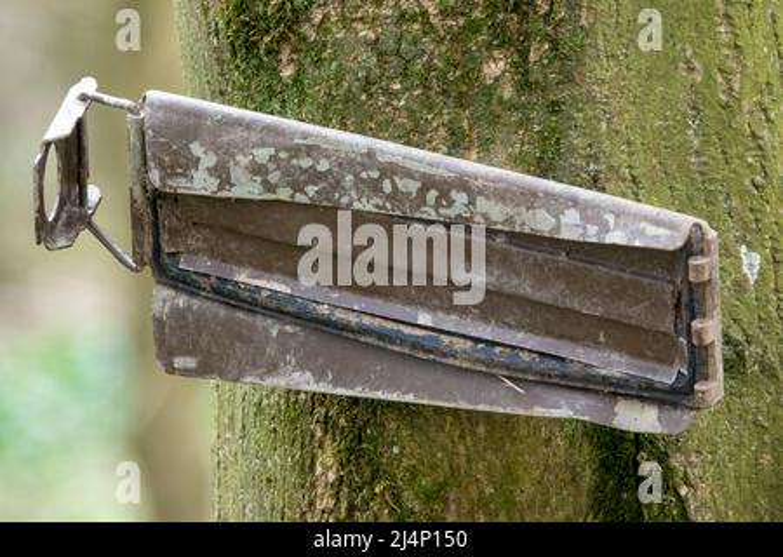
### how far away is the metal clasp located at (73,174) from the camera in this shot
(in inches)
Somewhere near 26.5 in.

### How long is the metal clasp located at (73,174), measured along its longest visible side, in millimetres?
Approximately 60 mm.

